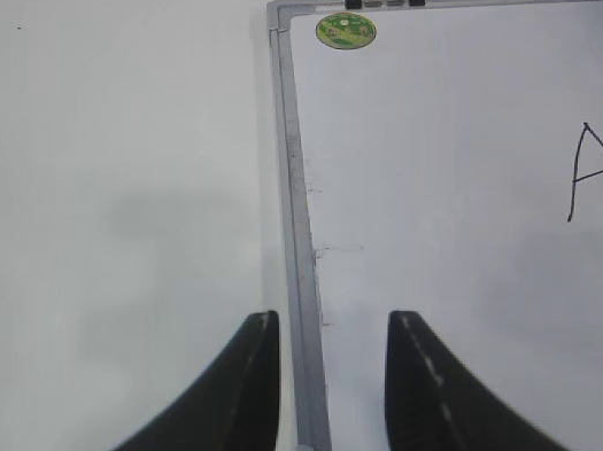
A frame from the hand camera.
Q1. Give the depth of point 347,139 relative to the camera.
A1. 16.6 inches.

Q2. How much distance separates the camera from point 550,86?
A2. 17.9 inches.

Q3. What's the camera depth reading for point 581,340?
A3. 12.8 inches.

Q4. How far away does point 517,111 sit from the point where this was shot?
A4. 17.2 inches.

